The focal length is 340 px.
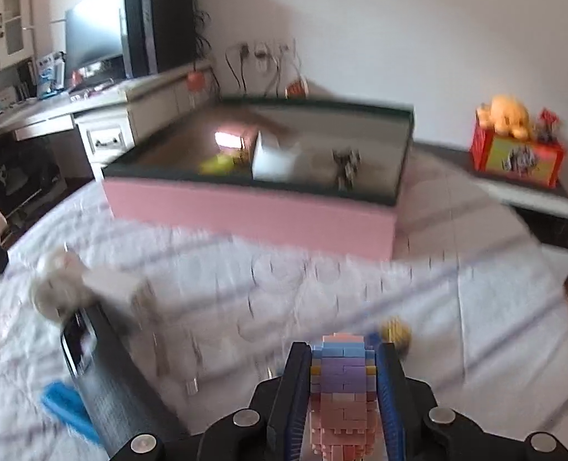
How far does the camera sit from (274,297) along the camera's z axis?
224mm

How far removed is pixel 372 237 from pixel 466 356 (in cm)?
10.3

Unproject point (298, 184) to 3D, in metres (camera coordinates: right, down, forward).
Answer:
(0.010, -0.032, 0.235)

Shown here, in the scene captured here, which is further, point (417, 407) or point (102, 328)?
point (102, 328)

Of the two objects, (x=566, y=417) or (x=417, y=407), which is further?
(x=566, y=417)

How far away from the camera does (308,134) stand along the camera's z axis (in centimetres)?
45.0

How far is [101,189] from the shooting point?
1.273ft

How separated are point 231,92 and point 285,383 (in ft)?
4.851

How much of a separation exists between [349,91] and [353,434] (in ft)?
4.380

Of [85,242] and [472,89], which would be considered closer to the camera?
[85,242]

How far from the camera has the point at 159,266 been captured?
0.261 meters

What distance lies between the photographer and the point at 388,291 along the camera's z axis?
0.218 metres

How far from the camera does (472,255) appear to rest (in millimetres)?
238

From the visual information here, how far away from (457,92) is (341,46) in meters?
0.468

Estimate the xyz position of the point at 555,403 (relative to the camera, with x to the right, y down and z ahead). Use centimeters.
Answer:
(15.0, 9.5, 12.8)

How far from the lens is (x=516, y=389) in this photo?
0.142m

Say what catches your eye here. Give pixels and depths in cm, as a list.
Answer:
- red container (516,158): 95.5 cm

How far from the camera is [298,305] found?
21.7cm
